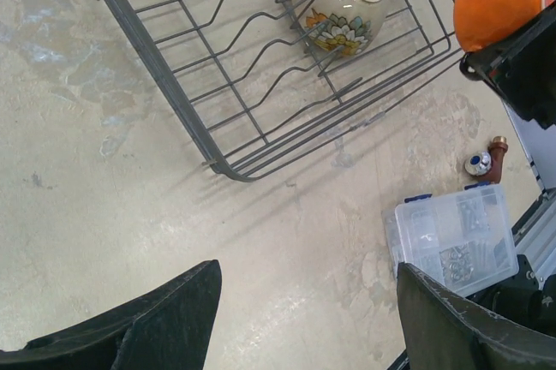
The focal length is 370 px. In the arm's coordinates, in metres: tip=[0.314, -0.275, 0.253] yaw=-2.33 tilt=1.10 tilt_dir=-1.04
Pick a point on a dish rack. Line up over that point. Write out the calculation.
Dish rack: at (269, 96)
Spot straight below the gripper: (196, 271)
Gap right in the picture ≈ 0.062 m
Gap up in the picture ≈ 0.193 m
Picture right, in the arm's axes = (cos(yaw), sin(yaw)) = (cos(-2.33), sin(-2.33)) = (-0.688, -0.725)
Picture up, in the arm's axes = (-sin(yaw), cos(yaw)) = (0.725, -0.688)
Move = gap right · picture right + gap up · picture up = 0.062 · (-0.688, -0.725) + 0.193 · (0.725, -0.688) = (0.097, -0.178) m
Goal = tip + move = (0.314, -0.275) + (0.097, -0.178) = (0.411, -0.453) m
Distance to move = √(0.097² + (-0.178)²) = 0.203 m
Lined up already (within 0.02 m)? 0.203 ≥ 0.02, so no
